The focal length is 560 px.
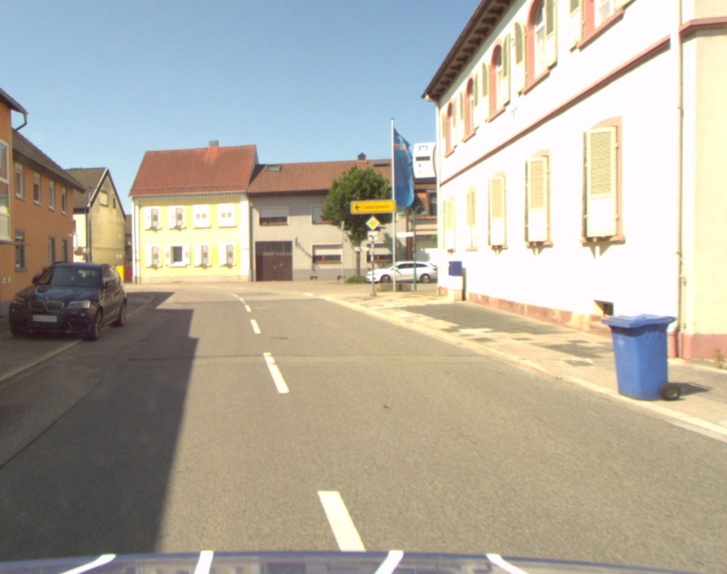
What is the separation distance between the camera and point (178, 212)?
140ft

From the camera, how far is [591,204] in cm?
1122

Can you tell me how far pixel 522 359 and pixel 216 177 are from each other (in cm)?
3958

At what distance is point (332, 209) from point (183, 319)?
24893mm

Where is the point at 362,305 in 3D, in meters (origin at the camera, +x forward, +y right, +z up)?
(21.50, -0.28, -0.67)

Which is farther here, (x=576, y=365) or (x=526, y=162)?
(x=526, y=162)

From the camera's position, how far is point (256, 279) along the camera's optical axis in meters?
43.6

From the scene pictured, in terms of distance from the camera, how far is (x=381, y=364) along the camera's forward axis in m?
9.81

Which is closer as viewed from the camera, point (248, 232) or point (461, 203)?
point (461, 203)

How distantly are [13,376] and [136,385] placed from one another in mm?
1951

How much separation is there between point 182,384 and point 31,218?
57.0ft

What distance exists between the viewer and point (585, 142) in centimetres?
1146

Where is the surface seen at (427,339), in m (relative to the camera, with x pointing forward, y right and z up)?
(13.12, 1.19, -1.14)

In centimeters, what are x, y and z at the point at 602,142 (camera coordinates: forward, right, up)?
(1098, 381, 248)

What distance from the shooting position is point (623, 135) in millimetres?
10672

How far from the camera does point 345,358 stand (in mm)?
10371

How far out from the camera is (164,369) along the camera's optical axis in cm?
869

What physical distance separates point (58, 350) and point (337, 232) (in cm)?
3465

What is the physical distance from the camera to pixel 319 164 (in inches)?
1903

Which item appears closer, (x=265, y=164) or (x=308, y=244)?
(x=308, y=244)

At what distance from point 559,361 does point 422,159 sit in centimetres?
1569

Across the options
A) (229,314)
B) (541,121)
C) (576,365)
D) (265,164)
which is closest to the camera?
(576,365)

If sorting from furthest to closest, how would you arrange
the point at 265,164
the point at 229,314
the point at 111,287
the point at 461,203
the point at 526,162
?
the point at 265,164 > the point at 461,203 > the point at 229,314 > the point at 526,162 > the point at 111,287
